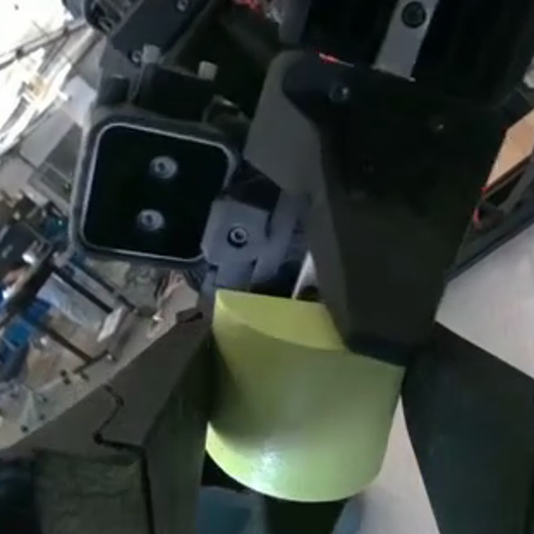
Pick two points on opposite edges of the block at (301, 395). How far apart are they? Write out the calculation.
Real size ≈ 3.7 cm
Edges: (287, 500), (314, 303)
Size in the image = √((314 − 287)² + (500 − 303)²) = 199 px
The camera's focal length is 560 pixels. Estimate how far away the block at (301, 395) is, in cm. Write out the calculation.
Depth = focal length × real size ÷ size in the image = 560 × 3.7 ÷ 199 = 10.4 cm
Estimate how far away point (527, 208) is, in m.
0.50
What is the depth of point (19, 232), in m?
4.43
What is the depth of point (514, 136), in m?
0.60
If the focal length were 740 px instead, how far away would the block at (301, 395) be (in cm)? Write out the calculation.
Depth = focal length × real size ÷ size in the image = 740 × 3.7 ÷ 199 = 13.8 cm
